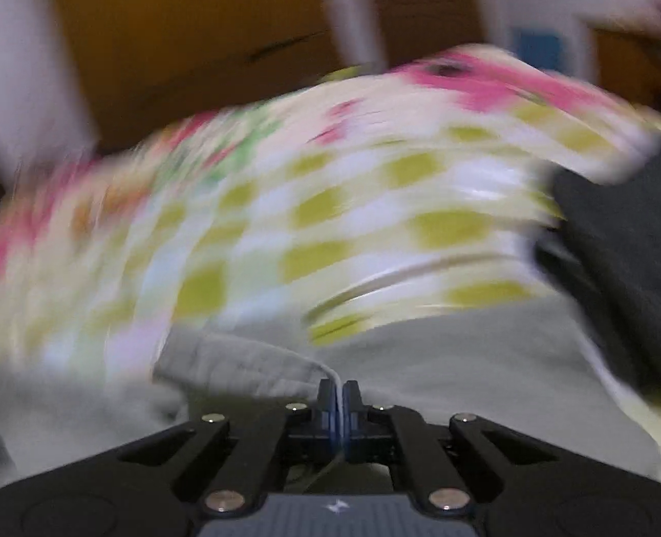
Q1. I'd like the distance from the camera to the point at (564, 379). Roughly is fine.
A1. 15 centimetres.

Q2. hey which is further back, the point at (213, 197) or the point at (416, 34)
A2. The point at (416, 34).

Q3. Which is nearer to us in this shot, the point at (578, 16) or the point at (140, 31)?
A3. The point at (578, 16).

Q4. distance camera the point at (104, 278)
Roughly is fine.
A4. 43 centimetres.

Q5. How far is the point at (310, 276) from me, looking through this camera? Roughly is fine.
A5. 29 centimetres.

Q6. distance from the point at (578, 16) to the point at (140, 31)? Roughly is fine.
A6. 246 centimetres.

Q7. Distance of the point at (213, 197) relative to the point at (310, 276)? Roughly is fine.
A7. 31 centimetres.

